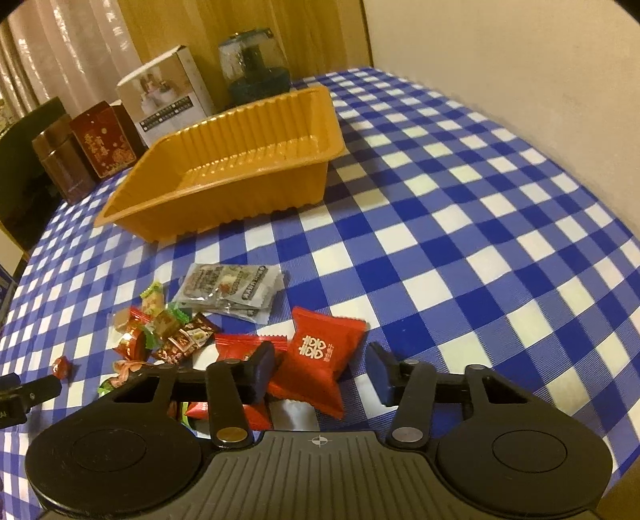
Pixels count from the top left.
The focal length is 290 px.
Q1. What is the Euclidean distance between the point at (436, 277) and the point at (477, 135) in cm? Just the number.
A1. 24.3

Q2. What distance is the grey packet from the camera at in cm? Just the number.
A2. 21.1

Q3. which one is more distant the point at (346, 191) or the point at (205, 112)
A3. point at (205, 112)

